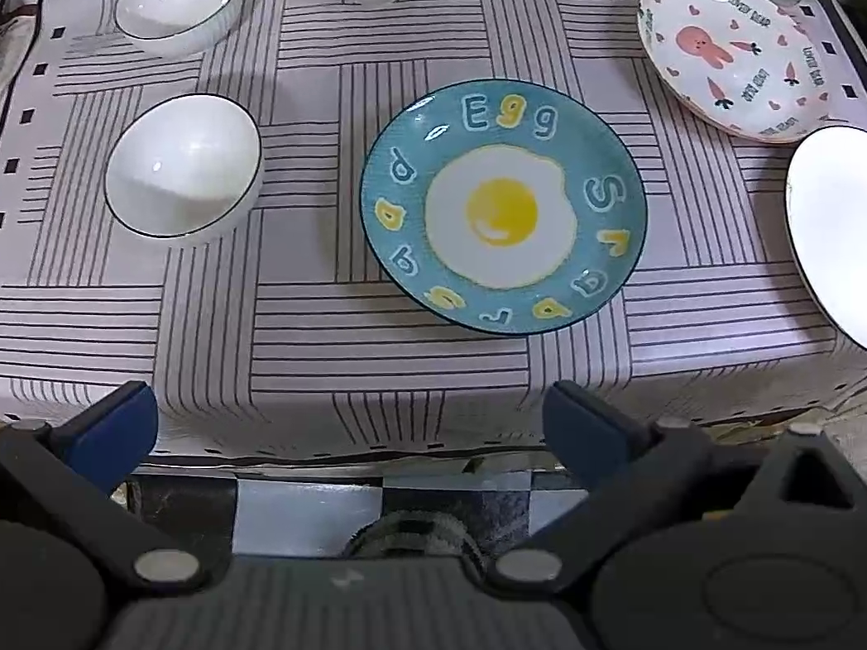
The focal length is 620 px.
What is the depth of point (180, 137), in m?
0.46
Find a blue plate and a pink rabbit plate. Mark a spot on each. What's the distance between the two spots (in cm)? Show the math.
Blue plate: at (504, 208), depth ≈ 43.9 cm
Pink rabbit plate: at (734, 55), depth ≈ 46.1 cm
Offset across the image ≈ 28.3 cm
Depth offset = 46.1 - 43.9 = 2.2 cm
Straight-line distance = sqrt(offset across the image^2 + depth offset^2) = sqrt(28.3^2 + 2.2^2) = 28.4 cm
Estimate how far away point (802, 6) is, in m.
0.48
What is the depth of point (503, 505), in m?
0.98
